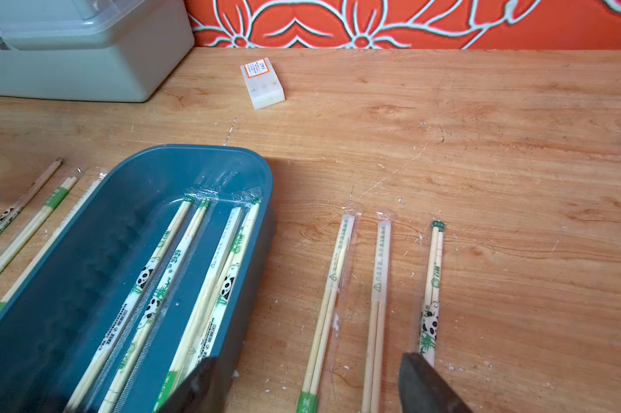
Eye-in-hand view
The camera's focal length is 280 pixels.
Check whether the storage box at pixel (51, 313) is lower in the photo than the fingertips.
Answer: No.
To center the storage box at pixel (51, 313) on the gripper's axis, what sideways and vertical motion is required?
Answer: Left by 204 mm / down by 75 mm.
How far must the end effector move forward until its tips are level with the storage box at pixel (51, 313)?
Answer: 96 mm.
